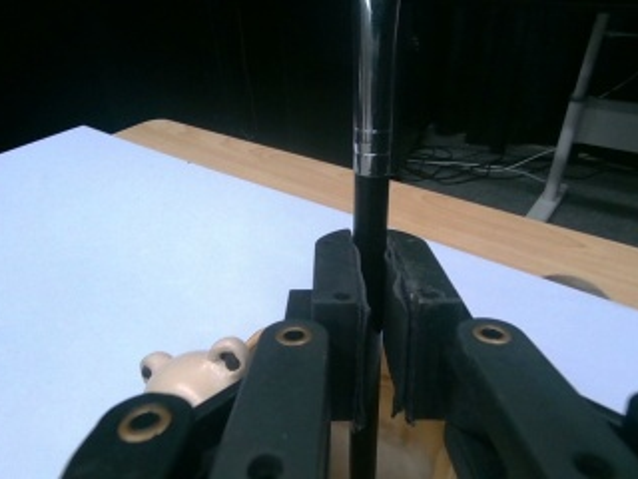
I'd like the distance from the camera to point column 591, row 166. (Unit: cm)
It's roughly 175.1 cm from the lens.
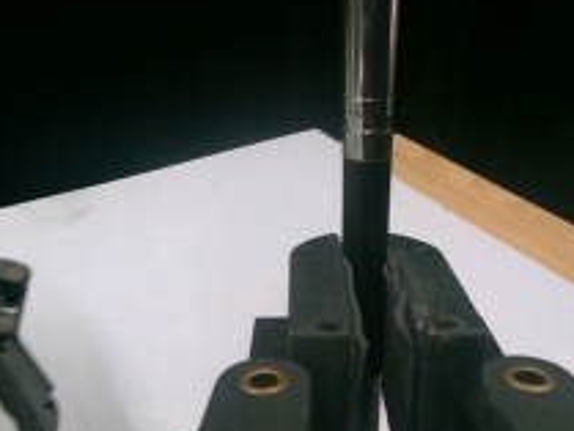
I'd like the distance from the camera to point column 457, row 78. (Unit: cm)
It's roughly 148.1 cm from the lens.
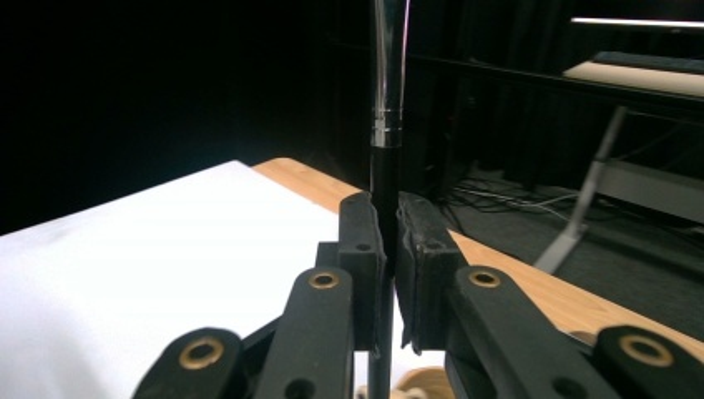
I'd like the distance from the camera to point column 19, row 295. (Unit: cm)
It's roughly 34.4 cm from the lens.
